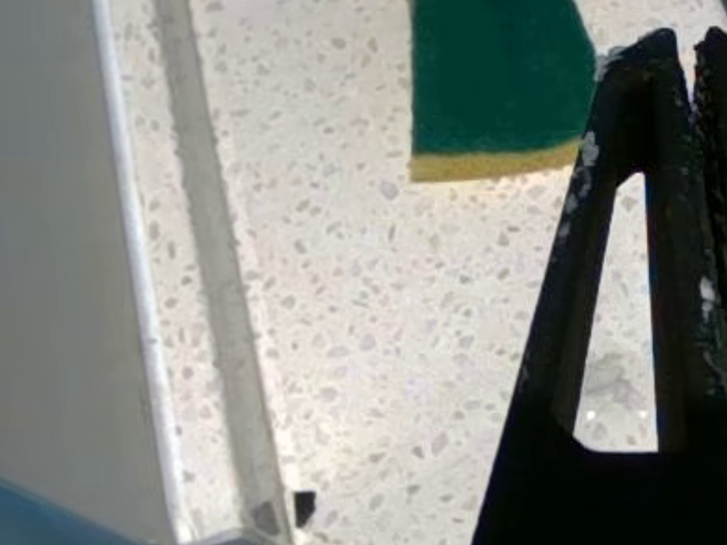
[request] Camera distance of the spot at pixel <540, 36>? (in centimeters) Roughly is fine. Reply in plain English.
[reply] The spot at pixel <540, 36> has a depth from the camera of 35 cm.
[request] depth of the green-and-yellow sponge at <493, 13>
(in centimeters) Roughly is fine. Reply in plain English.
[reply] As far as I can tell, the green-and-yellow sponge at <493, 13> is 35 cm from the camera.
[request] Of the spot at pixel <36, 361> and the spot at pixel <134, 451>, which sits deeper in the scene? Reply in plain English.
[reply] Comparing how far the spot at pixel <36, 361> and the spot at pixel <134, 451> are from the camera, the farther is the spot at pixel <134, 451>.
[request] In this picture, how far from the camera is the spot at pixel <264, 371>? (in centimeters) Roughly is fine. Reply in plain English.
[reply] In camera coordinates, the spot at pixel <264, 371> has a depth of 33 cm.
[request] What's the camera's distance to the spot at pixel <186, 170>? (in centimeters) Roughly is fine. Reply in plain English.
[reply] The spot at pixel <186, 170> has a depth from the camera of 33 cm.
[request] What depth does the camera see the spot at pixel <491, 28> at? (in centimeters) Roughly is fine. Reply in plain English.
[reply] The spot at pixel <491, 28> sits 35 cm from the camera.
